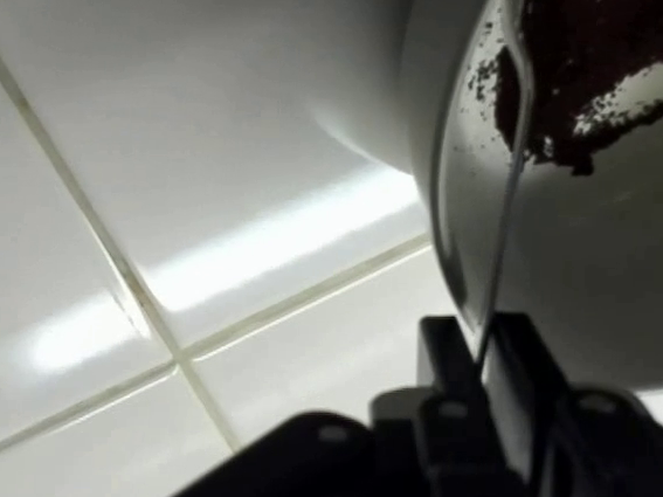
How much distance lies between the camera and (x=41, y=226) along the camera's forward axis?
21.6cm

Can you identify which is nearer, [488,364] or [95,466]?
[488,364]

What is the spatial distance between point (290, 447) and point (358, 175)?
130 millimetres

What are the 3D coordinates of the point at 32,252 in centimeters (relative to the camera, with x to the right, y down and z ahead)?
(-7.7, 0.1, 21.9)

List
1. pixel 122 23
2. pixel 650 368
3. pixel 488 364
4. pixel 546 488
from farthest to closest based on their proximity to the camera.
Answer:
1. pixel 650 368
2. pixel 122 23
3. pixel 488 364
4. pixel 546 488

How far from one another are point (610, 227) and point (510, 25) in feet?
0.22

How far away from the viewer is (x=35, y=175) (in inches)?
8.21

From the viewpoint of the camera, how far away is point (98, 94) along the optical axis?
0.666 feet

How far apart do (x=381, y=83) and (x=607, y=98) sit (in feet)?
0.20

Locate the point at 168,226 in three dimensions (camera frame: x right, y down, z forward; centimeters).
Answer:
(-4.3, -0.6, 22.7)

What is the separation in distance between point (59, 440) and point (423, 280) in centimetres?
12.0

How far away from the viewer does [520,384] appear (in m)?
0.14

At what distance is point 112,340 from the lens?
0.24 meters

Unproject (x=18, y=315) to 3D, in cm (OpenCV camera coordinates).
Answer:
(-8.4, 1.8, 22.8)

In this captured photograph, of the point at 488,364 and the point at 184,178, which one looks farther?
the point at 184,178

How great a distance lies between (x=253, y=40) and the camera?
0.21 meters

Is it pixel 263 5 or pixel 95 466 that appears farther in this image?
pixel 95 466

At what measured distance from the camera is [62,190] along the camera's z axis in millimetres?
213

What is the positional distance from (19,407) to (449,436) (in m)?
0.16

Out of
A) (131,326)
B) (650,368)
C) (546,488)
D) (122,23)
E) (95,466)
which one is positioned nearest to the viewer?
(546,488)

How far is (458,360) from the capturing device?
0.481 ft

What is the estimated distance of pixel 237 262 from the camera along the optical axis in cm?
24.0
